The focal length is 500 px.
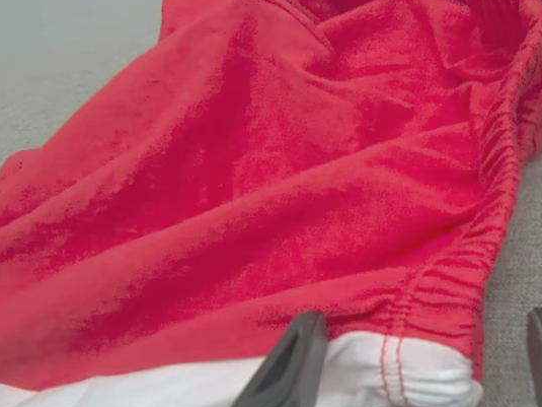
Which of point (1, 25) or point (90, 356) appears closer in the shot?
point (90, 356)

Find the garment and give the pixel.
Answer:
(298, 160)

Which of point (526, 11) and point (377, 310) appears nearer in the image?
point (377, 310)

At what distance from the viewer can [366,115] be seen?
157mm

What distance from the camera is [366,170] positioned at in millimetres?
130

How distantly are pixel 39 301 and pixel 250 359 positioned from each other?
0.257 ft

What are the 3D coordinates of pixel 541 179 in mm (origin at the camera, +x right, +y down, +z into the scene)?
(74, -8, 127)

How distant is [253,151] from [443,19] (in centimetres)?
7.7

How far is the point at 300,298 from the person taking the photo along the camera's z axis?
0.119m

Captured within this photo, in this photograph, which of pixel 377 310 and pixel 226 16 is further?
pixel 226 16

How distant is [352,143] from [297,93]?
0.081 feet

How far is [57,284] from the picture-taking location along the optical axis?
17.0 centimetres

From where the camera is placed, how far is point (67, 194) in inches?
7.40

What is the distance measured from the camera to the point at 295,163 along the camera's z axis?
16.2 centimetres

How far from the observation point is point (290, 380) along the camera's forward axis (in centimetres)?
8.3

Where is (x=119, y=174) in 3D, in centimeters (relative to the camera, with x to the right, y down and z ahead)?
(-4.6, -0.9, 18.0)

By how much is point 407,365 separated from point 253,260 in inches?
2.38

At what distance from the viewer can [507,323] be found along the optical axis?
0.106 meters
